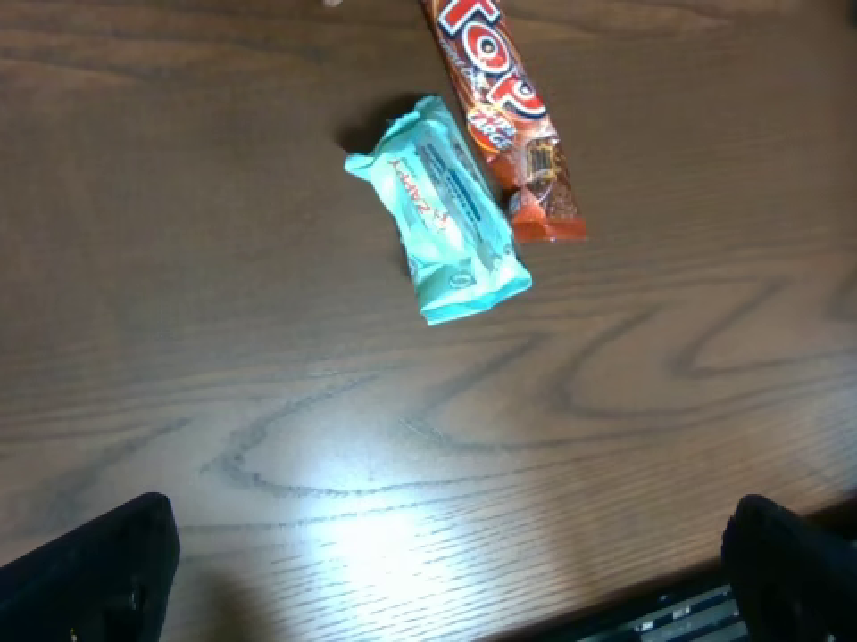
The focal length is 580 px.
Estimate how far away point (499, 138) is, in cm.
33.9
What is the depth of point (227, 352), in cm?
32.9
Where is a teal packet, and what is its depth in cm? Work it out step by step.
Pixel: (420, 170)
Edges: (390, 126), (487, 309)
Size in pixels = √((487 - 390)² + (309 - 126)²) = 207 px
Actual size ≈ 11.2 cm
Distance from the camera = focal length × actual size / size in pixels = 580 × 11.2 / 207 = 31.4 cm
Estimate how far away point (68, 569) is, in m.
0.073
